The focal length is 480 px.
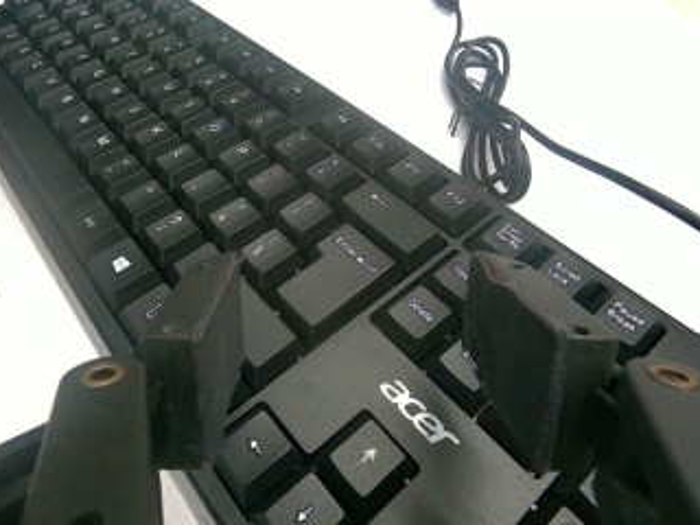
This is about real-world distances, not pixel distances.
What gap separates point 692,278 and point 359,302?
0.124 meters

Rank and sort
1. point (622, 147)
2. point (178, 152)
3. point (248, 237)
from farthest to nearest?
point (622, 147) > point (178, 152) > point (248, 237)

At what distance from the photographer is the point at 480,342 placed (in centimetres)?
9.4

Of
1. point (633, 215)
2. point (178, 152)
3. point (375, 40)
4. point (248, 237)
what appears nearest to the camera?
point (248, 237)

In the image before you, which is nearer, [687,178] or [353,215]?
[353,215]

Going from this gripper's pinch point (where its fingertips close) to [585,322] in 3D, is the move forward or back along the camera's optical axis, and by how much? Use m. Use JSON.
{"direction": "back", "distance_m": 0.038}

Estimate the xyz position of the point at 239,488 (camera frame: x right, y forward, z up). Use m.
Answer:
(-0.026, 0.108, -0.052)

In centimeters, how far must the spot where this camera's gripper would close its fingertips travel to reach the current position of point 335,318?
2.5

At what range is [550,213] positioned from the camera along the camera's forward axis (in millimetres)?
195

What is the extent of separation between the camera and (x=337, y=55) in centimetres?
26.0

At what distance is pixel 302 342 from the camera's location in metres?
0.134

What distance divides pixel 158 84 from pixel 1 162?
0.235 ft

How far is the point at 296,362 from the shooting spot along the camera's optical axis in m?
0.131

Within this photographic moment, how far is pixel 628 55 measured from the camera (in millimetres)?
273

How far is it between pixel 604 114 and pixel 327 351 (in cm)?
19.2

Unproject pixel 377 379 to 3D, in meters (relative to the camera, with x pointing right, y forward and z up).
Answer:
(0.007, 0.127, -0.031)

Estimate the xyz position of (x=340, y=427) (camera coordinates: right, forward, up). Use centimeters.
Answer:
(-0.3, 11.9, -4.1)

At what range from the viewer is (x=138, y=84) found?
0.662 feet

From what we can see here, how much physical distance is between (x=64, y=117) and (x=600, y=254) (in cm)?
21.8

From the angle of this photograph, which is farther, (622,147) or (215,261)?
(622,147)

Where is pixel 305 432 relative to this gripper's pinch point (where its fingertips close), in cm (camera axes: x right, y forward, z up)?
(-1.1, 0.5, -3.6)

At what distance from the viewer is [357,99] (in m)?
0.236

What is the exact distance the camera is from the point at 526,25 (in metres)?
0.291

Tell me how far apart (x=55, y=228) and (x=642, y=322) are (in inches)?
7.24

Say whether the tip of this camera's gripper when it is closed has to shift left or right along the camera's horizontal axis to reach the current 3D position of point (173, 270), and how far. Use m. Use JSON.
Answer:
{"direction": "left", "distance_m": 0.054}

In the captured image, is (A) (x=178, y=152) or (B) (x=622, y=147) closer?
(A) (x=178, y=152)

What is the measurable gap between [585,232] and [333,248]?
0.103 meters
